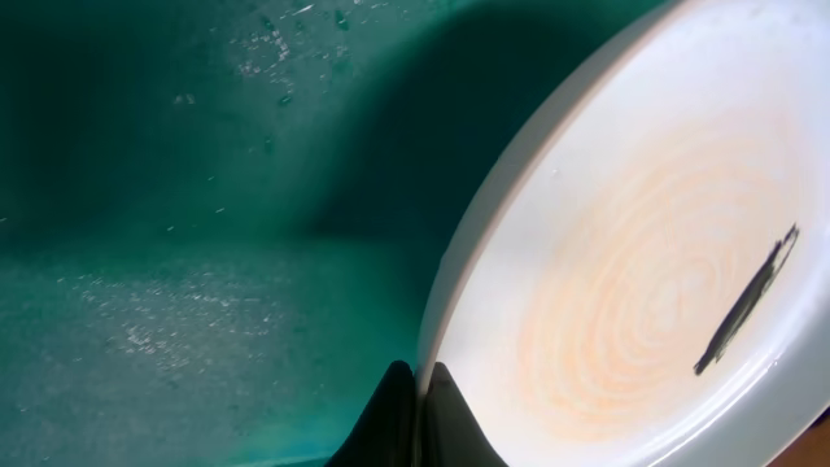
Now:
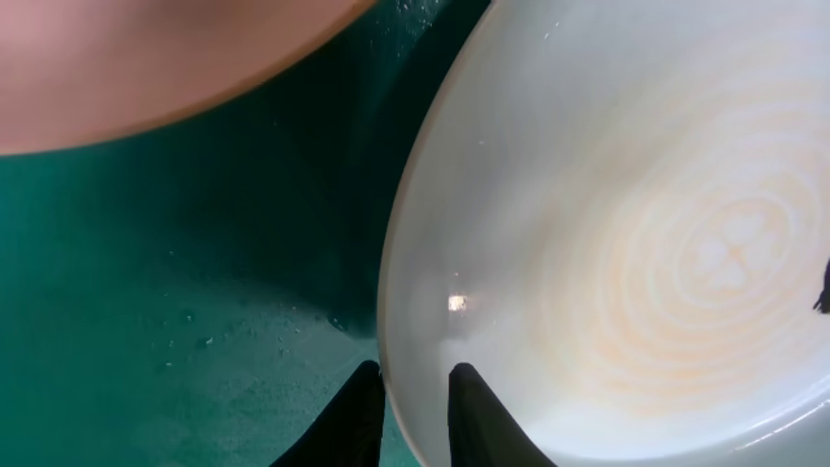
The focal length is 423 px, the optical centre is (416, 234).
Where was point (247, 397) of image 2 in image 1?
[245, 274]
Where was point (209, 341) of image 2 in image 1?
[228, 207]
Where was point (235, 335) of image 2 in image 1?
[254, 204]
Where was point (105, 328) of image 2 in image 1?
[127, 175]
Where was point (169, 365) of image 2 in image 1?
[180, 227]
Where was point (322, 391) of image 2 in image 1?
[314, 275]
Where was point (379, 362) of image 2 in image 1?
on the gripper
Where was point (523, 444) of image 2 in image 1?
on the gripper
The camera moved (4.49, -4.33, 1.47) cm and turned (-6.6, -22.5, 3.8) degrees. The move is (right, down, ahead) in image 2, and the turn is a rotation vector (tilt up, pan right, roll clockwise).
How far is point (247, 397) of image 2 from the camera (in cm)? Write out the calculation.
Same point in image 1: (245, 274)
Lens distortion: small
With the camera's turn undone = (245, 274) rotated by (6.6, 22.5, -3.8) degrees = (421, 229)
Parallax in x = 421 − 247 = 174 px
Pixels from centre = 421 − 416 = 5 px
Depth = (focal length × move right − pixels from centre × move ahead) ÷ parallax = (423 × 4.49 − 5 × 1.47) ÷ 174 = (1899.27 − 7.35) ÷ 174 = 1891.92 ÷ 174 = 10.9 cm
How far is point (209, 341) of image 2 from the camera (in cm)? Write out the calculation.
Same point in image 1: (228, 207)
Lens distortion: small
With the camera's turn undone = (228, 207) rotated by (6.6, 22.5, -3.8) degrees = (401, 168)
Parallax in x = 401 − 209 = 192 px
Pixels from centre = 401 − 416 = -15 px
Depth = (focal length × move right − pixels from centre × move ahead) ÷ parallax = (423 × 4.49 − (-15) × 1.47) ÷ 192 = (1899.27 − (-22.05)) ÷ 192 = 1921.32 ÷ 192 = 10.0 cm
